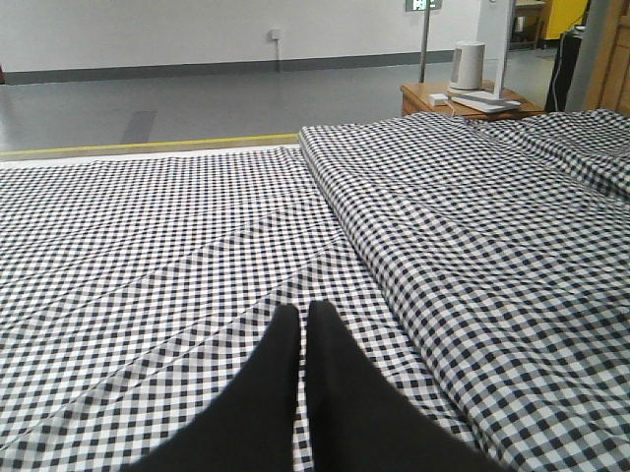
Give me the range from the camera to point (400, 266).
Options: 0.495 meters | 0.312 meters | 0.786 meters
0.786 meters
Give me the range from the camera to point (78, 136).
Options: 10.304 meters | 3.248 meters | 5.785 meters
3.248 meters
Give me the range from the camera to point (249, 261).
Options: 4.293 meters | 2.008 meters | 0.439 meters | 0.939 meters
0.939 meters
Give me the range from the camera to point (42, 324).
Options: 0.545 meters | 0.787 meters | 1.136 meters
0.787 meters
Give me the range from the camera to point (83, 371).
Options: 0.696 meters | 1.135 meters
0.696 meters
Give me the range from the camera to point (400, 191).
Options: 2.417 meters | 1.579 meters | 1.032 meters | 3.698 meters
1.032 meters
